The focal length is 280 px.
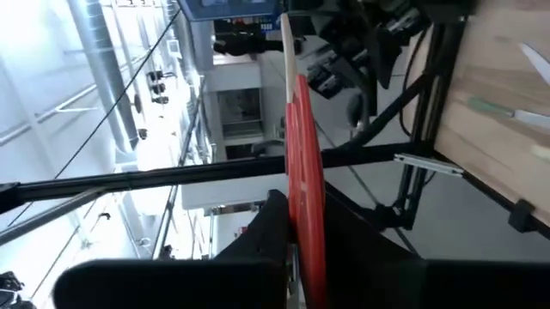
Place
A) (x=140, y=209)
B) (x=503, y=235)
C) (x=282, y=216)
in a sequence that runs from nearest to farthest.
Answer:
(x=282, y=216)
(x=503, y=235)
(x=140, y=209)

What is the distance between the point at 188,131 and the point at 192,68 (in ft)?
4.607

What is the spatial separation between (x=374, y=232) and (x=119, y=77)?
513.5cm

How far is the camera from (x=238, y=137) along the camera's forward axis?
20.751 ft

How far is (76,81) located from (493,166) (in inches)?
191.49

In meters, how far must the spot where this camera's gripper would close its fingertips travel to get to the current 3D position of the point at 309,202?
0.033

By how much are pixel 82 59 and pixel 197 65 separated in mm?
2383

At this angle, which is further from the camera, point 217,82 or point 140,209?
point 217,82

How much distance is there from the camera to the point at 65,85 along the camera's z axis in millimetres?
3743

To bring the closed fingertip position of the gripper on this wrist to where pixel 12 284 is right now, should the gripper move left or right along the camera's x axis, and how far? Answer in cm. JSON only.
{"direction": "left", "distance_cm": 241.6}

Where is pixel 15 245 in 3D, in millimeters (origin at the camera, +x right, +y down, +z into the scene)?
(-2699, 935, 2852)

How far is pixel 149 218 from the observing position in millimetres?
4710

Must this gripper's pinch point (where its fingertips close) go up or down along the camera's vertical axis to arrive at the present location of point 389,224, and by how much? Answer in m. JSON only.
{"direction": "down", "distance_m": 0.195}

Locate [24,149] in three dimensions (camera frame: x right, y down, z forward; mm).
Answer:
(-2867, -65, 3127)

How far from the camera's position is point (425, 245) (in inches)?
89.56

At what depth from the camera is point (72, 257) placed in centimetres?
361.4

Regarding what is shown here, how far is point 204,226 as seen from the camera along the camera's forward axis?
18.403 ft

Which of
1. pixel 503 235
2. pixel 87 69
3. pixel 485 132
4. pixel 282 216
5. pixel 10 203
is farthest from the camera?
pixel 87 69

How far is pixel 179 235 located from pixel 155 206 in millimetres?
859

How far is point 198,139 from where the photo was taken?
20.498ft

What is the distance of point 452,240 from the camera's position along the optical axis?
196.4 centimetres

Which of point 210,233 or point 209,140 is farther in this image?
point 209,140

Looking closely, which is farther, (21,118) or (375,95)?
(21,118)

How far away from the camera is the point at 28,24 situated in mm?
3161

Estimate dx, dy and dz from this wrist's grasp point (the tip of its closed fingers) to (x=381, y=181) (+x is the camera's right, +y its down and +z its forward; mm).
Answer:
(1094, 256, 2821)

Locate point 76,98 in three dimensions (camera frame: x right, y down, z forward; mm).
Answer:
(-2823, -807, 3888)

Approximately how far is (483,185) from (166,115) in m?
5.766
